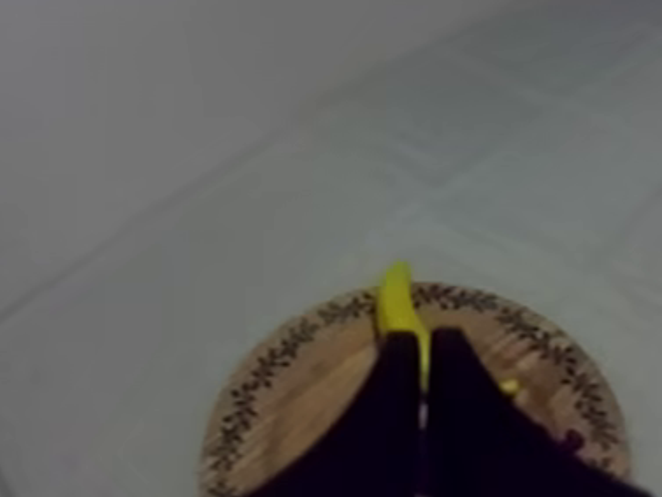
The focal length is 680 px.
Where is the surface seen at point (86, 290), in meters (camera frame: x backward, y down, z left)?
(-0.685, 0.045, 0.258)

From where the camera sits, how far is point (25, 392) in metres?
0.597

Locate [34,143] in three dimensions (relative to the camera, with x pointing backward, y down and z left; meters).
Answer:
(-0.603, -0.098, 0.287)

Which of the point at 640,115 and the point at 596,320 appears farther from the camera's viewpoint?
the point at 640,115

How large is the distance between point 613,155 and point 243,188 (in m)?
0.426

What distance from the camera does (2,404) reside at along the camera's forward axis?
59.0cm

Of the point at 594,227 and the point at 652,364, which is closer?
the point at 652,364

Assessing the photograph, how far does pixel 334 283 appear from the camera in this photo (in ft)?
2.137

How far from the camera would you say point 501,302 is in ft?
1.929

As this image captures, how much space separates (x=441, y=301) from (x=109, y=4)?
16.39 inches

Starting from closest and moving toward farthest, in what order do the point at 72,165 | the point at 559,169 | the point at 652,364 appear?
the point at 652,364 < the point at 72,165 < the point at 559,169

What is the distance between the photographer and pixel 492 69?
0.889 meters

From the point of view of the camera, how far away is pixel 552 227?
66.0cm

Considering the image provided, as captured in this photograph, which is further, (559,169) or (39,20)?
(559,169)

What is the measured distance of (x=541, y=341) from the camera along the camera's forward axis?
1.822 ft

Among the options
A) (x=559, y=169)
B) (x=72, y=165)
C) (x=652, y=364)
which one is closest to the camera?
(x=652, y=364)

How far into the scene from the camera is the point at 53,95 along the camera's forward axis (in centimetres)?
59.6

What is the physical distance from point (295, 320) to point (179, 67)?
28.6 cm

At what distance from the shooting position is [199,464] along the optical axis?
0.534 m

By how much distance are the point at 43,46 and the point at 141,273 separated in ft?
0.832

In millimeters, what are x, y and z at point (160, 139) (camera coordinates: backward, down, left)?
(-699, -113, 181)

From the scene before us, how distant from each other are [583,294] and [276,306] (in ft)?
0.940

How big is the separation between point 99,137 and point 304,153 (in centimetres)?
25.4
